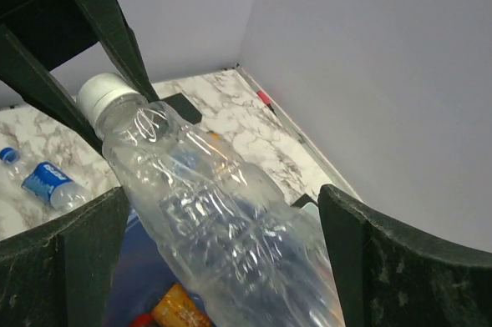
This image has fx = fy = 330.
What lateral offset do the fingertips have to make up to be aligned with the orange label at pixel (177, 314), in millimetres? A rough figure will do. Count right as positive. -85
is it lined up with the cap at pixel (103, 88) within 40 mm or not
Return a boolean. false
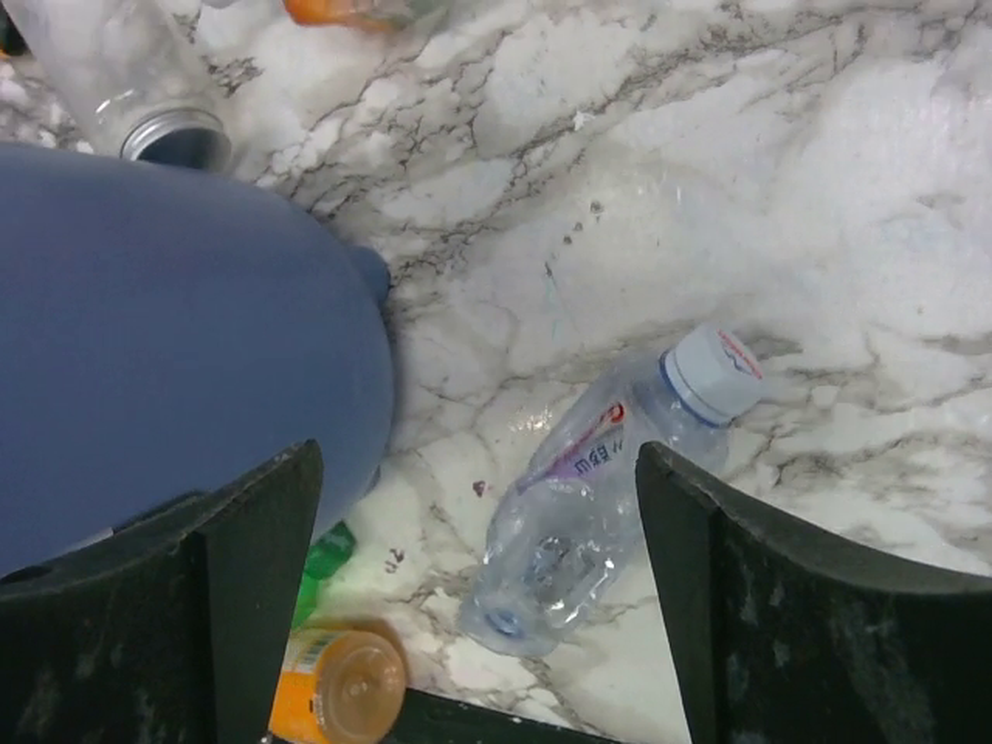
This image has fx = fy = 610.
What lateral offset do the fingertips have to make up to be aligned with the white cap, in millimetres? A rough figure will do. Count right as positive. 80
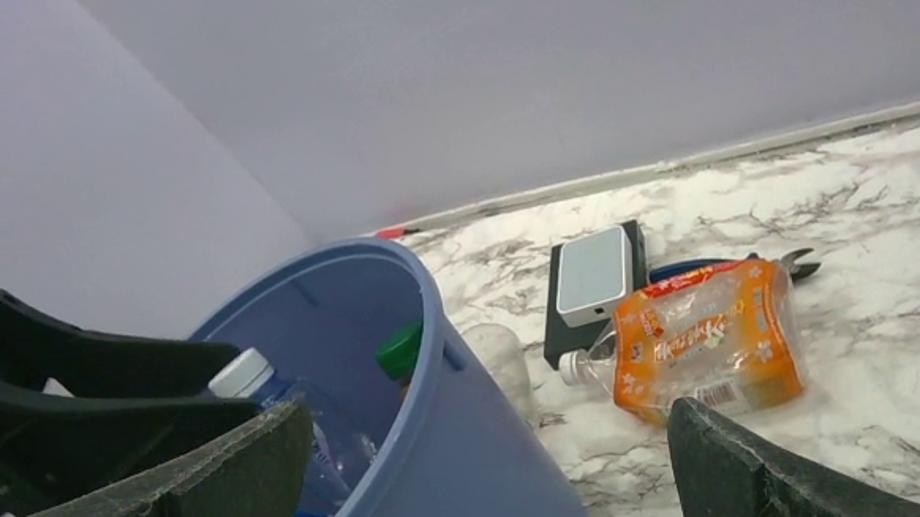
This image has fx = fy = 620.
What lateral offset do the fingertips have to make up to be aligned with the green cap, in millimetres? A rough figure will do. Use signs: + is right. -59
